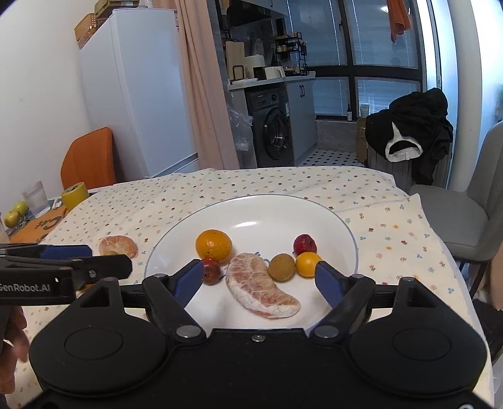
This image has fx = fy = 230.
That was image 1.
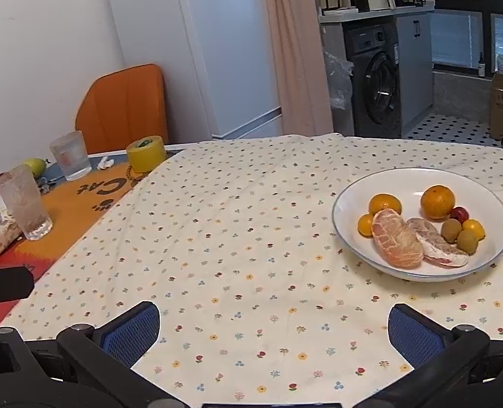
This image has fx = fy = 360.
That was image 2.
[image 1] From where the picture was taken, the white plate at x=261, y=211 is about 293 mm away.
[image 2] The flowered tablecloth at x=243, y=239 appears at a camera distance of 450 mm.
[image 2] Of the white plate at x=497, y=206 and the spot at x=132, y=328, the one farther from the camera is the white plate at x=497, y=206.
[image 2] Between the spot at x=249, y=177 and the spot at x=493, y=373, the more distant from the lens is the spot at x=249, y=177.
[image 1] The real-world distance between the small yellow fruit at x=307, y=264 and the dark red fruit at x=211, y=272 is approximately 93 mm.
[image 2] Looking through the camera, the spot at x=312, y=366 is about 273 mm away.
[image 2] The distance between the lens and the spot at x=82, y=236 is 527 mm.
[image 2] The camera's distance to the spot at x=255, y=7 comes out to 1181 mm.
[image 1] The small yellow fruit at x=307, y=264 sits 209 mm from the camera.
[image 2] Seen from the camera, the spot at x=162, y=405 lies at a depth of 56 mm.
